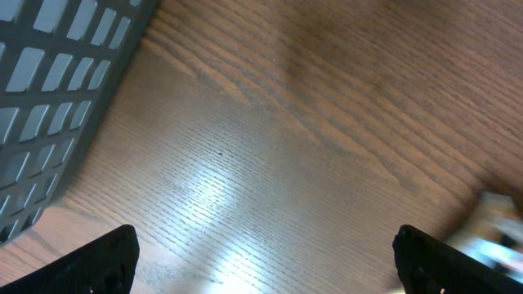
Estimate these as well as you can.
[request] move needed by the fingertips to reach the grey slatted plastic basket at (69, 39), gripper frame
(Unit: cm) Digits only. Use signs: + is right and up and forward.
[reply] (-11.3, 6.1, 9.5)
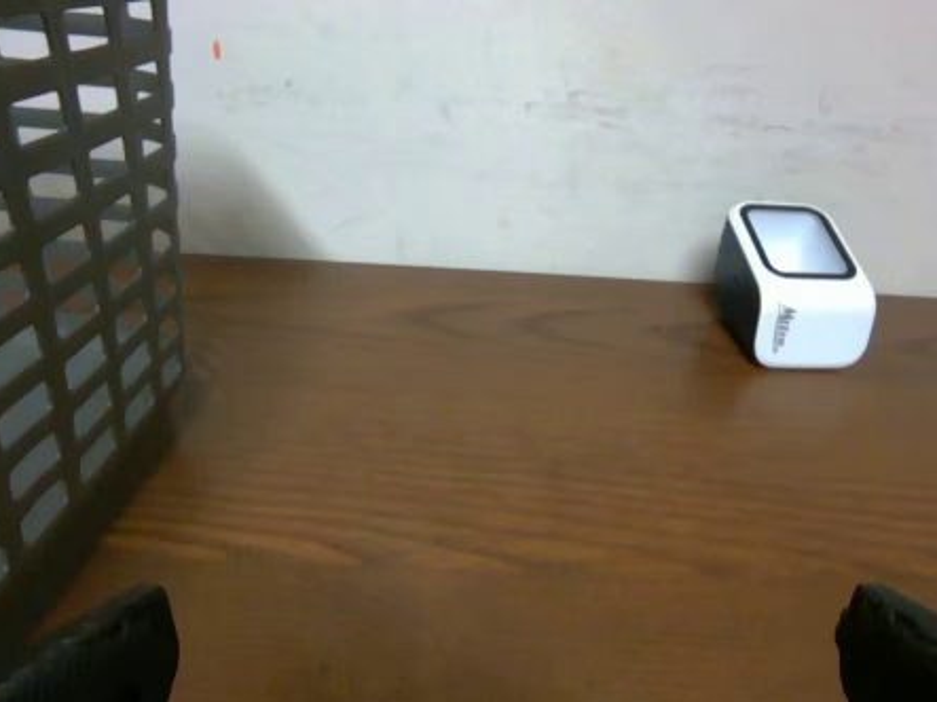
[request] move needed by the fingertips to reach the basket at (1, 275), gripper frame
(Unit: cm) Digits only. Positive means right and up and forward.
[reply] (-16.6, 0.4, 14.8)
